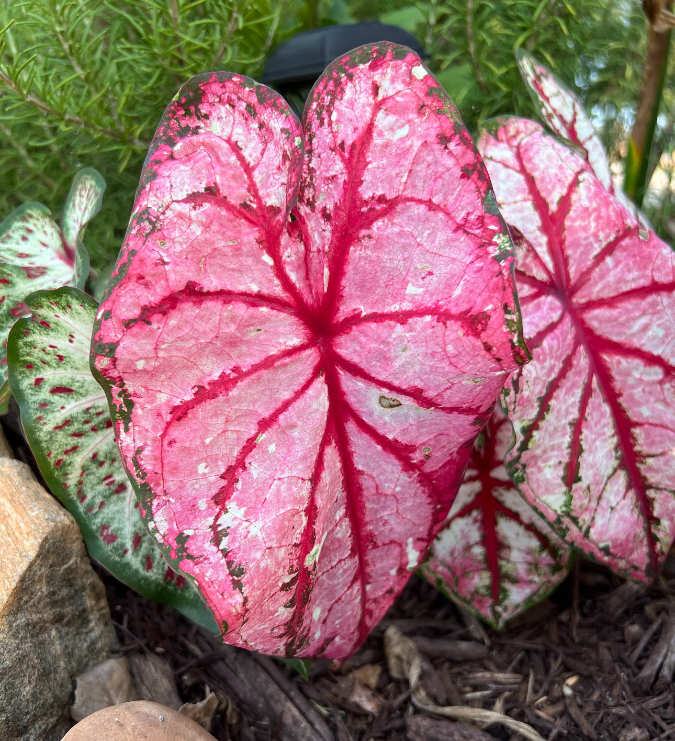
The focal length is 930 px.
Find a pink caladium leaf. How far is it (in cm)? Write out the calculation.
Pixel: (306, 341)
Endpoints: (275, 653), (337, 62)
Span in the image = sqrt((337 - 275)^2 + (653 - 62)^2) = 594 px
True span: about 20.2 cm
Depth = focal length * true span / span in the image = 930 * 20.2 / 594 = 31.6 cm
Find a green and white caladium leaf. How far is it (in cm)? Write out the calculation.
Pixel: (85, 445)
Endpoints: (25, 299), (212, 628)
Span in the image = sqrt((212 - 25)^2 + (628 - 299)^2) = 378 px
True span: about 15.1 cm
Depth = focal length * true span / span in the image = 930 * 15.1 / 378 = 37.2 cm
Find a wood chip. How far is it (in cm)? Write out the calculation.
Pixel: (451, 648)
Endpoints: (415, 644), (489, 653)
Span in the image = sqrt((489 - 415)^2 + (653 - 644)^2) = 75 px
True span: about 3.4 cm
Depth = focal length * true span / span in the image = 930 * 3.4 / 75 = 42.2 cm
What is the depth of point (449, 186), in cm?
31.1
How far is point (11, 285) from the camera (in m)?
0.415
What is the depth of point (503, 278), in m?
0.304
